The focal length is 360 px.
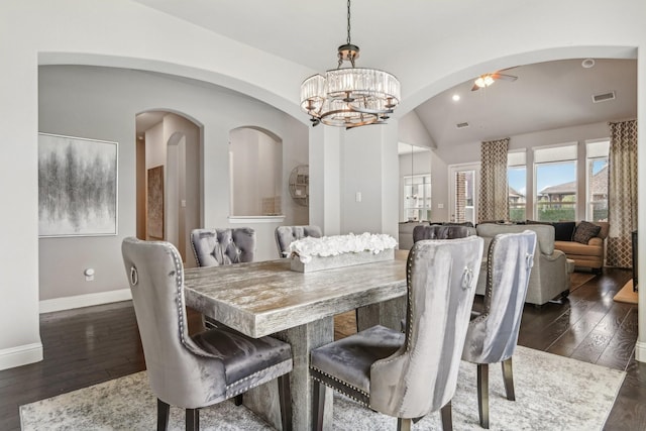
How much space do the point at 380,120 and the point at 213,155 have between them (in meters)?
3.22

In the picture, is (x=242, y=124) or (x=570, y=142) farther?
(x=570, y=142)

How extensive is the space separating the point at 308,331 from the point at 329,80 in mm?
1581

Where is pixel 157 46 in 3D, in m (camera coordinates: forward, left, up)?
(3.11, 1.41, 1.44)

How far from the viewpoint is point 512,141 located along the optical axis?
8391 millimetres

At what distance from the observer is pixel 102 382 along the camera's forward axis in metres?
2.30

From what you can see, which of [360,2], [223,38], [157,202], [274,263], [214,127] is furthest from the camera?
[157,202]

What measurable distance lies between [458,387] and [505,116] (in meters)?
7.16

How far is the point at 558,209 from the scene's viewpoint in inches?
310

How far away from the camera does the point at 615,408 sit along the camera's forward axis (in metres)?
1.98

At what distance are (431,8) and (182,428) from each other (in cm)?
347

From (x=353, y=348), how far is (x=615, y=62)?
6.88m

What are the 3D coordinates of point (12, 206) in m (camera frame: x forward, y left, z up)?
(2.55, 2.17, 0.06)

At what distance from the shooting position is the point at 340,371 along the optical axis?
1.49 metres

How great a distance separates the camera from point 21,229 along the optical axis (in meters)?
2.59

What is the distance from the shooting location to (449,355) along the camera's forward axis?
1.37 m

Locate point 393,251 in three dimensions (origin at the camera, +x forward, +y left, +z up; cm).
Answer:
(259, -50, -26)

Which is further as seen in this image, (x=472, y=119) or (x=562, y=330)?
(x=472, y=119)

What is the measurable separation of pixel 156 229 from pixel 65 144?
3.37m

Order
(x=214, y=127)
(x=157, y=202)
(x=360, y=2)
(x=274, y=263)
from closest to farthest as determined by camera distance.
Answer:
(x=274, y=263), (x=360, y=2), (x=214, y=127), (x=157, y=202)

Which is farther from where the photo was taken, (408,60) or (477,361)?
(408,60)

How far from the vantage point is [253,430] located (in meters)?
1.80

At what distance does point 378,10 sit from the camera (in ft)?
10.1
